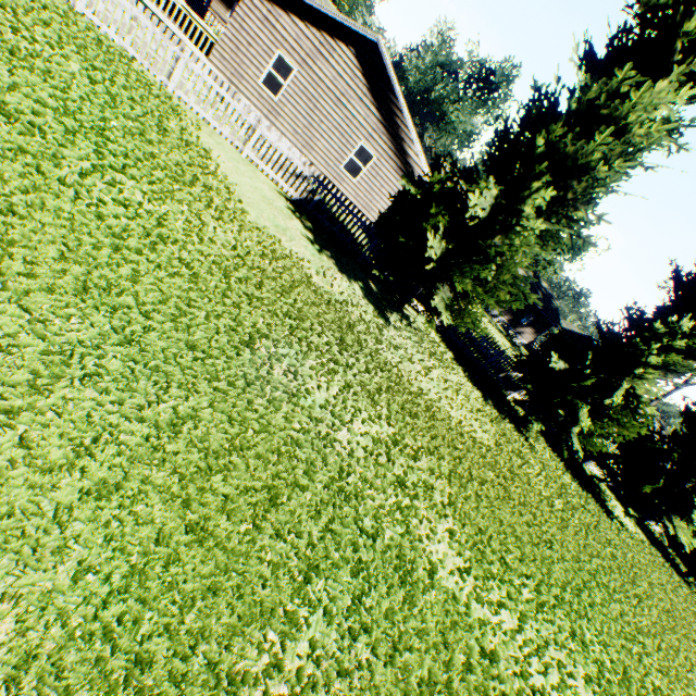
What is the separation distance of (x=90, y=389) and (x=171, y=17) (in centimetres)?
2141

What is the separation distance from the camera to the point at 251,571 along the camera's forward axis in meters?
3.07

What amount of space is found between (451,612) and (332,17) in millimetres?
19988

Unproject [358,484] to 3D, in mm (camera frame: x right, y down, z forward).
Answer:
(143, 1884, 4805)

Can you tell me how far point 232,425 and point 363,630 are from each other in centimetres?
248

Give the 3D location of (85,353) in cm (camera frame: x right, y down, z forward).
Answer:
(-242, 6, 321)

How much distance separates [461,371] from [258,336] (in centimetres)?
935

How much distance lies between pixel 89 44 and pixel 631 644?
18.6 meters

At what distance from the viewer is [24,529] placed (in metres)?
2.23

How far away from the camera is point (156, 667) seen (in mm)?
2236

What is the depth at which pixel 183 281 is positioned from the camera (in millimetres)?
4812

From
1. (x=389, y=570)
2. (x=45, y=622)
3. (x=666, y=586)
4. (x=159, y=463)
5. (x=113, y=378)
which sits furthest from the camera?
(x=666, y=586)

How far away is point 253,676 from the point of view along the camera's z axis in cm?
259

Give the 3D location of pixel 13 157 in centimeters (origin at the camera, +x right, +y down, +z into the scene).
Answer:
(-392, -224, 408)

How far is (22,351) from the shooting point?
2.85 m

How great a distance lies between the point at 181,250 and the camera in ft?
17.5

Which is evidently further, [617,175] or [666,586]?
[666,586]

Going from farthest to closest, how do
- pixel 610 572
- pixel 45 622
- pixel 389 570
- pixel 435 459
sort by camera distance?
pixel 610 572 → pixel 435 459 → pixel 389 570 → pixel 45 622

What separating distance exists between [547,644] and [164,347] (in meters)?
7.37

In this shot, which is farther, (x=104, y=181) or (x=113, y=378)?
(x=104, y=181)

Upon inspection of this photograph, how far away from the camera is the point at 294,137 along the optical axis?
55.3 feet

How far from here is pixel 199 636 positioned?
2516mm

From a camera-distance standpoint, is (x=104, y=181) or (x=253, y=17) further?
(x=253, y=17)
